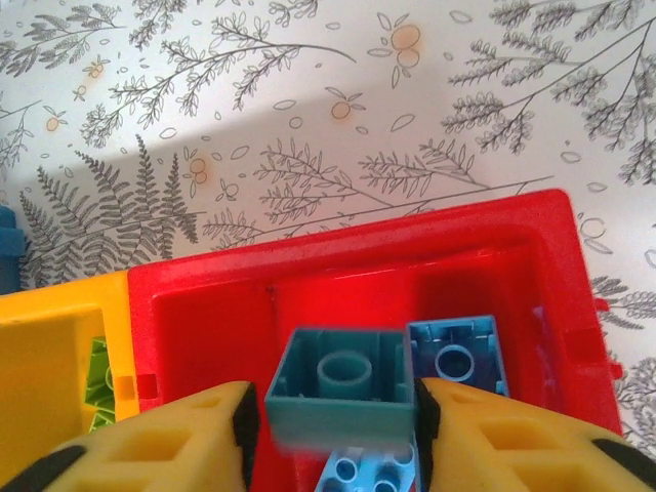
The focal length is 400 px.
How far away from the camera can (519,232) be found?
90mm

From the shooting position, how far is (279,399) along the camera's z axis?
8.6 cm

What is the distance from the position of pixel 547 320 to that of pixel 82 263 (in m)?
0.231

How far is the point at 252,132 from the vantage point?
0.649 ft

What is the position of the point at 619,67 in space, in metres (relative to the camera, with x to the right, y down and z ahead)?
(0.113, -0.070, 0.155)

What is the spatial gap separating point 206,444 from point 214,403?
0.015 m

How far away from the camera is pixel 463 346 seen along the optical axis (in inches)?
5.34

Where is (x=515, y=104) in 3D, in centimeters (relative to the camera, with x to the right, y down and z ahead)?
(7.6, -5.9, 16.5)

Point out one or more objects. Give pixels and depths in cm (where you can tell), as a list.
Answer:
- blue brick [343, 384]
- red bin [206, 309]: 13.4 cm

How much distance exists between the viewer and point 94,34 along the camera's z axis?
23.1cm

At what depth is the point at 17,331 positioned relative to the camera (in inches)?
7.42

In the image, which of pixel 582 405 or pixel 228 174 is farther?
pixel 228 174

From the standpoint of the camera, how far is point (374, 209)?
178mm

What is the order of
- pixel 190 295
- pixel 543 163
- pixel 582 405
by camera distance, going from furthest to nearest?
pixel 543 163 → pixel 190 295 → pixel 582 405

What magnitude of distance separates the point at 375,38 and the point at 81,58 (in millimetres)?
175

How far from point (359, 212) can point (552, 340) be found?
10.6cm

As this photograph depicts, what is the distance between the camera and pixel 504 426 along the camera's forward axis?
0.070 m
